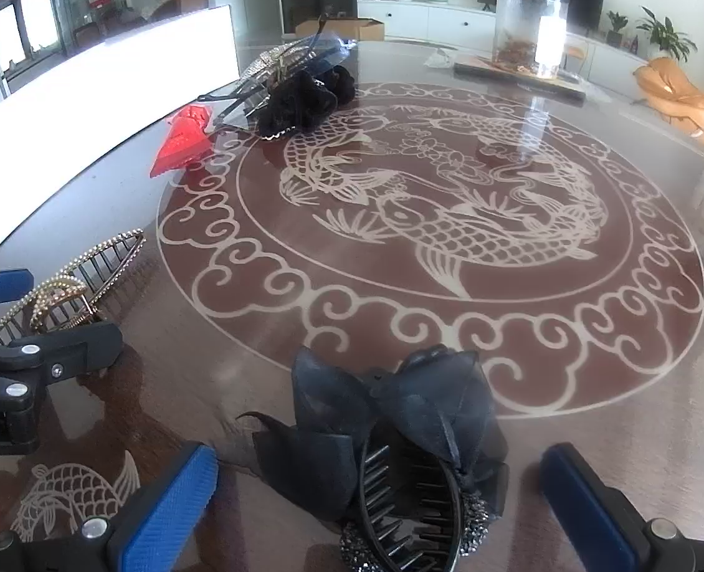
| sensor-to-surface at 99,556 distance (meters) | 0.048 |
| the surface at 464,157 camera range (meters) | 0.233 |
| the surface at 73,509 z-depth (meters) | 0.095 |
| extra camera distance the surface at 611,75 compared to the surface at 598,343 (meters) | 1.694 |
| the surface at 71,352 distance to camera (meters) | 0.114 |
